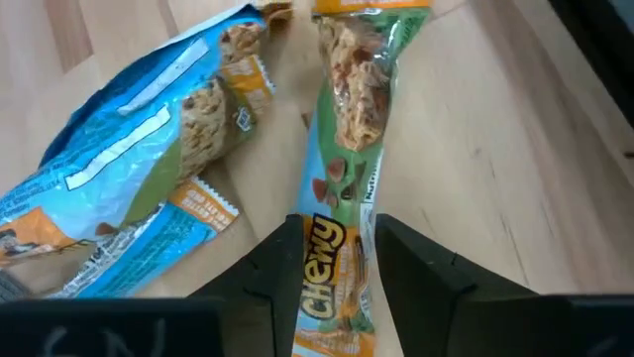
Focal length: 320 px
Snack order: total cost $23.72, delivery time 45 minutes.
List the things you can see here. Wrapped snack bars, black gripper fingers, a wooden surface, a dark object at the top right
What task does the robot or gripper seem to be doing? Picking up a wrapped snack bar
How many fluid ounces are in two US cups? There are 16 US fluid ounces in two US cups.
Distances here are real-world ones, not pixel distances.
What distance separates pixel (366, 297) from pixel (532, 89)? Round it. 9 centimeters
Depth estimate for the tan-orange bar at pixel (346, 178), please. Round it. 10 centimeters
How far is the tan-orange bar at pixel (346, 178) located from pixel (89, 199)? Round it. 9 centimeters
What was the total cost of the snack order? The total cost was $23.72.
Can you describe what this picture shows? A black gripper is positioned around the end of a wrapped chewy granola bar on a light wooden surface, with more blue wrappers to the left.
